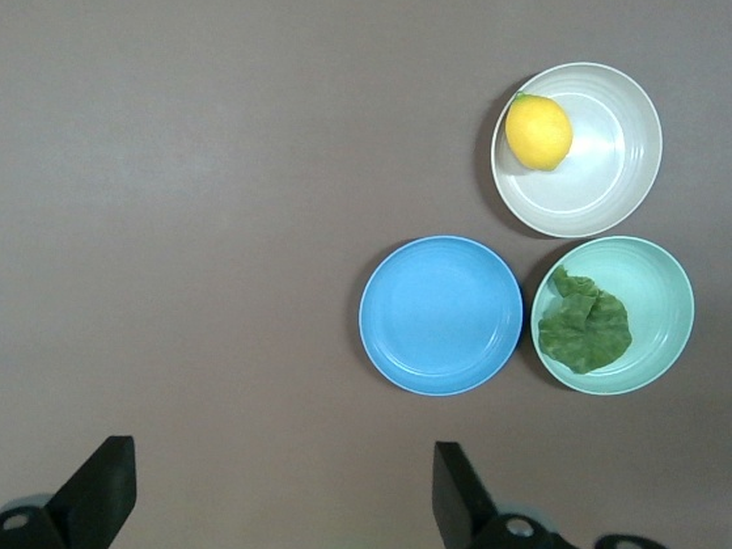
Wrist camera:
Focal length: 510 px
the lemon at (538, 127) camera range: 21.1 inches
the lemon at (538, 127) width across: 2.8 inches
